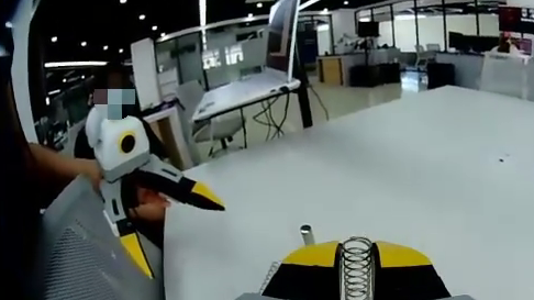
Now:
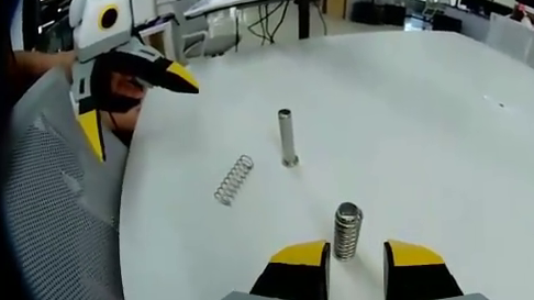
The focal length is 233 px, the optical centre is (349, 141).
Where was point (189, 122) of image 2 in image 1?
[216, 228]
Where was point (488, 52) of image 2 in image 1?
[484, 99]
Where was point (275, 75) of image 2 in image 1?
[287, 173]
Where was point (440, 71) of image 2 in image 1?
[440, 139]
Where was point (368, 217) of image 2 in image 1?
out of view
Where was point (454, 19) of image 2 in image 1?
[446, 64]
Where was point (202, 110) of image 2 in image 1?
[226, 215]
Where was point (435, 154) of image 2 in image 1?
[443, 233]
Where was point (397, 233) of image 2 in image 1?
out of view
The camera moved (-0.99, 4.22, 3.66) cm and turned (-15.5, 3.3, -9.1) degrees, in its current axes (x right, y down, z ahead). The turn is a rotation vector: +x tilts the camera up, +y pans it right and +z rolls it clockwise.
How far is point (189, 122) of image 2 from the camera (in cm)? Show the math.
Match in image 1: (216, 228)
Lens distortion: too large to triangulate
Estimated depth ~ 27.1 cm
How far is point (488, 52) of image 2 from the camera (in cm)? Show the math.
Match in image 1: (484, 99)
Lens distortion: too large to triangulate
Estimated depth ~ 76.4 cm
